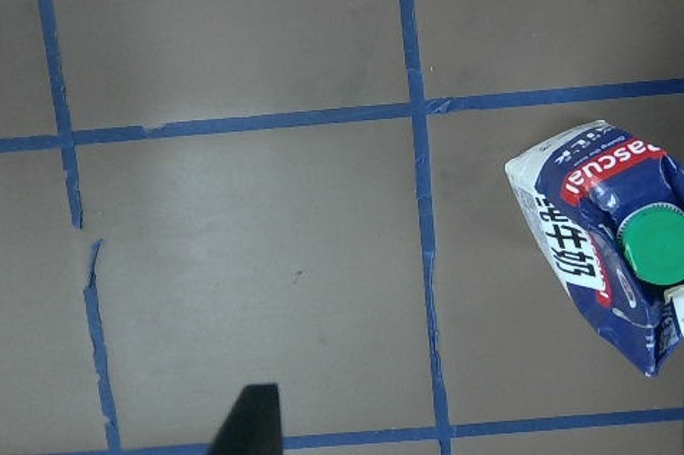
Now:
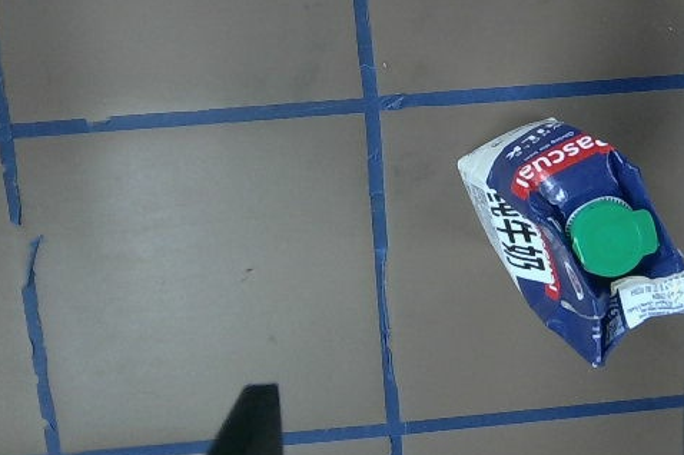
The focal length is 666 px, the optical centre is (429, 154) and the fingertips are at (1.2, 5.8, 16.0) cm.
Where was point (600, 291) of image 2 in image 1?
[653, 299]
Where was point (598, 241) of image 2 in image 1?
[652, 248]
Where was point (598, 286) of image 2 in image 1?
[652, 295]
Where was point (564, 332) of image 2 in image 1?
[616, 340]
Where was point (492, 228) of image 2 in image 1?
[541, 233]
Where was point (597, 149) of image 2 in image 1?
[649, 154]
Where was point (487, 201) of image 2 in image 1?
[535, 205]
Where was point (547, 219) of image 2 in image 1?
[598, 226]
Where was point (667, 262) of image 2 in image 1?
out of view
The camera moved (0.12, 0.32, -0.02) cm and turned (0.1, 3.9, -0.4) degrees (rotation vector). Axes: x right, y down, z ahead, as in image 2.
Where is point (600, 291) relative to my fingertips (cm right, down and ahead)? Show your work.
Match in image 1: (653, 299)
Lens distortion: small
Without the rotation = (653, 299) rotated by (-0.1, -3.9, 0.4) degrees = (603, 299)
Disparity in y = 299 - 291 = 8 px, too small to triangulate
Estimated depth ≈ 28.5 cm
Right of the camera = (x - centre x) · depth / focal length = (600 - 429) · 28.5 / 666 = 7.3 cm
Down from the camera = (y - centre y) · depth / focal length = (291 - 154) · 28.5 / 666 = 5.9 cm
Offset = (right, down, depth) - fingertips = (7.3, 5.9, 28.5) - (1.2, 5.8, 16.0) = (6.1, 0.1, 12.5) cm
Is that point where the fingertips would close? no
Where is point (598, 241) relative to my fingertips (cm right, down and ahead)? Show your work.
Match in image 1: (652, 248)
Lens distortion: small
Without the rotation = (652, 248) rotated by (-0.1, -3.9, 0.4) degrees = (602, 249)
Disparity in y = 249 - 241 = 8 px, too small to triangulate
Estimated depth ≈ 28.0 cm
Right of the camera = (x - centre x) · depth / focal length = (598 - 429) · 28.0 / 666 = 7.1 cm
Down from the camera = (y - centre y) · depth / focal length = (241 - 154) · 28.0 / 666 = 3.7 cm
Offset = (right, down, depth) - fingertips = (7.1, 3.7, 28.0) - (1.2, 5.8, 16.0) = (5.9, -2.1, 12.0) cm
Is that point where the fingertips would close? no
